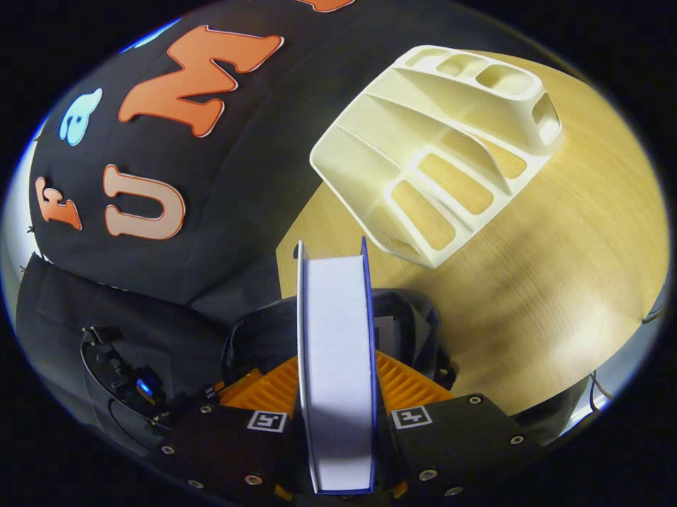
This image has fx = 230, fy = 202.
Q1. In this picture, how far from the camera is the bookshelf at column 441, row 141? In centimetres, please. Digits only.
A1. 34.6

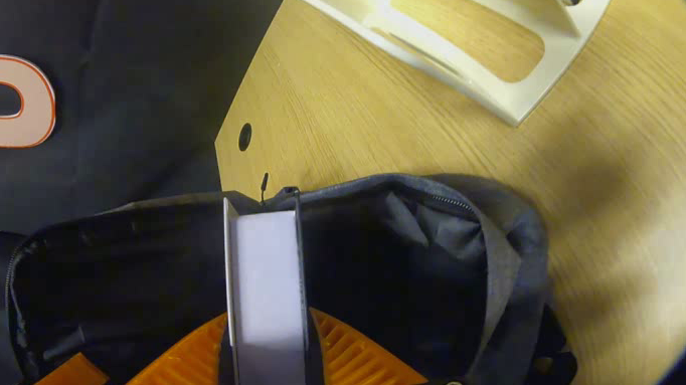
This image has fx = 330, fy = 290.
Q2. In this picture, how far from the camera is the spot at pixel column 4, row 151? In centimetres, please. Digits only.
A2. 38.1

